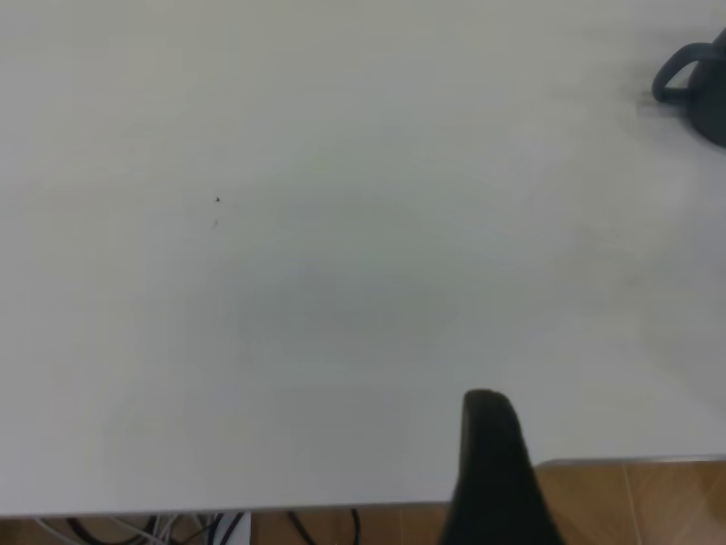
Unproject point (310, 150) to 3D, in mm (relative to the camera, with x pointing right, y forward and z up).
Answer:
(-50, 576, 108)

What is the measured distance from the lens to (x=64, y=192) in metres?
0.555

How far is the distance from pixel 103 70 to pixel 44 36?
0.070 meters

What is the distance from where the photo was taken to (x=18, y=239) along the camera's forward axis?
0.536 metres

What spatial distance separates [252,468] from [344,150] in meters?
0.265

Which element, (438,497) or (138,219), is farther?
(138,219)

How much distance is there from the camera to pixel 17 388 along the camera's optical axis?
48.5 cm

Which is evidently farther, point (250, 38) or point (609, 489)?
point (609, 489)

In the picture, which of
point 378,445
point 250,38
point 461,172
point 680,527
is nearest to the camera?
point 378,445

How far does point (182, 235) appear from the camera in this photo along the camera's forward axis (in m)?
0.539

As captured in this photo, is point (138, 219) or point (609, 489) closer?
point (138, 219)

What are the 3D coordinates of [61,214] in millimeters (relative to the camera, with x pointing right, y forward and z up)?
(-241, 546, 52)

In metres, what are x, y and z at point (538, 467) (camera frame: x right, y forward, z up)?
(0.112, 0.467, -0.125)

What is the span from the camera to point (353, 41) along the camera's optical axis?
0.628 meters

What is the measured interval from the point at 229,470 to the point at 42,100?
1.180ft

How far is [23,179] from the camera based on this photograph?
56.0 centimetres

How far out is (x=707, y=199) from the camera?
0.559m

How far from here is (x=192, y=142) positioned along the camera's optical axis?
578 mm

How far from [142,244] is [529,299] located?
0.973 ft

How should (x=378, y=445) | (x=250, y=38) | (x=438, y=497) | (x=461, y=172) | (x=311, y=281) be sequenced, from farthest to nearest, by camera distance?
(x=250, y=38)
(x=461, y=172)
(x=311, y=281)
(x=378, y=445)
(x=438, y=497)

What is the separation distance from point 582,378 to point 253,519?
974 mm

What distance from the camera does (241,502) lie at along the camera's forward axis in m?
0.454

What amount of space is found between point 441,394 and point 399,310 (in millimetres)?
70
